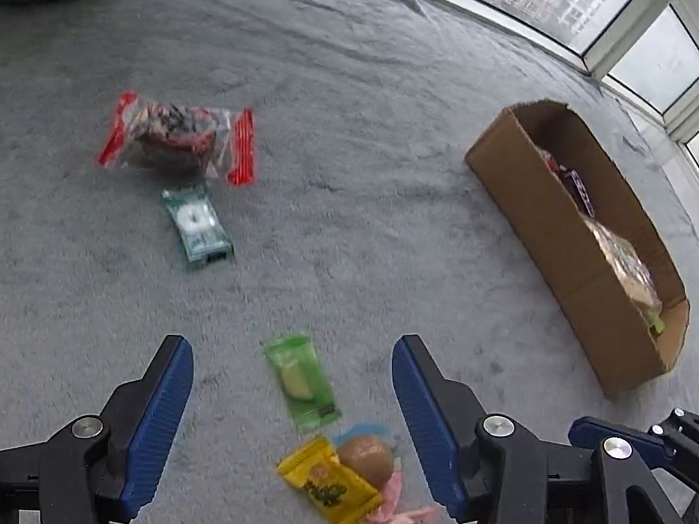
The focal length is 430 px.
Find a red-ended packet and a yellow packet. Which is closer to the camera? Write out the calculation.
Red-ended packet: at (164, 136), depth ≈ 21.4 cm
Yellow packet: at (333, 487), depth ≈ 16.3 cm
Depths: 16.3 < 21.4
Answer: yellow packet
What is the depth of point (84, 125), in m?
0.230
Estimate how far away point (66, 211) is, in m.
0.199
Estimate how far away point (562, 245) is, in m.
0.282
